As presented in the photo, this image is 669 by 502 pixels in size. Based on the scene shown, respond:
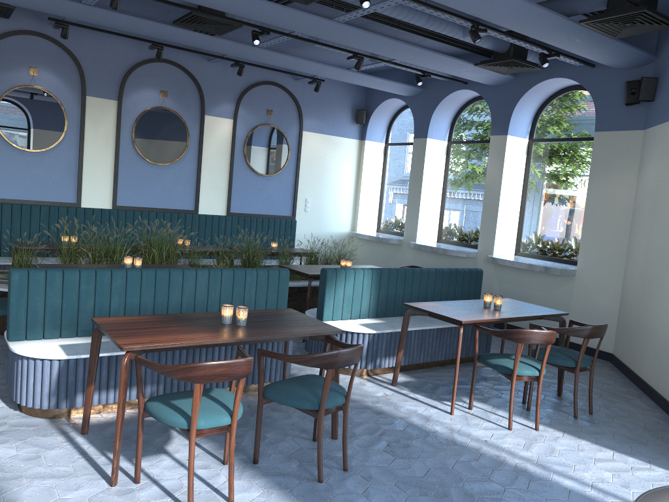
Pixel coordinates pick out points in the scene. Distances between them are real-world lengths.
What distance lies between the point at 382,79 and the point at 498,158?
2.18 m

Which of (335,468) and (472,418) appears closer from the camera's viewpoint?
(335,468)

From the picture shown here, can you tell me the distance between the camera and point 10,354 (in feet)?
13.4

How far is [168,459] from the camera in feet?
11.3

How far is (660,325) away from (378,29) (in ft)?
16.4

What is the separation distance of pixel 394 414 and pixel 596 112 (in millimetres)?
4696

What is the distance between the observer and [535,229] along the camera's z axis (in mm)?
8225

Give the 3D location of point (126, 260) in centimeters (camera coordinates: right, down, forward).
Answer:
(-201, 9, 559)

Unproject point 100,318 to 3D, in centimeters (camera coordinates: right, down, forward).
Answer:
(-145, 42, 360)

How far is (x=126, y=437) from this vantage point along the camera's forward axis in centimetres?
368

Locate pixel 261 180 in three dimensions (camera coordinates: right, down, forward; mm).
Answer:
(-1213, -1181, 9650)

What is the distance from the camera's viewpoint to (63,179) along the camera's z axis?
7917mm

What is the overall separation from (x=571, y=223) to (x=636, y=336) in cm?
211

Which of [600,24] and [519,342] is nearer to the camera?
[519,342]

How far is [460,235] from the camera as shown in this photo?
9363mm

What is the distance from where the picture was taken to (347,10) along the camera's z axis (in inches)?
267

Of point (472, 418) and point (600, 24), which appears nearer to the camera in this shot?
point (472, 418)

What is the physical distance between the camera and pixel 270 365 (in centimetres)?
473

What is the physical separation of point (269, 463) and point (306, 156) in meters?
7.21

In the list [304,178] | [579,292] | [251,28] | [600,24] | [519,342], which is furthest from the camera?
[304,178]

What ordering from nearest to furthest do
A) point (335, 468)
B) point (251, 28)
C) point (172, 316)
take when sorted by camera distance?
1. point (335, 468)
2. point (172, 316)
3. point (251, 28)

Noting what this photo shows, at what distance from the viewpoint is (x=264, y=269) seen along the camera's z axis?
16.6ft

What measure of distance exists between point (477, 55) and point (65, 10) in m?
5.49
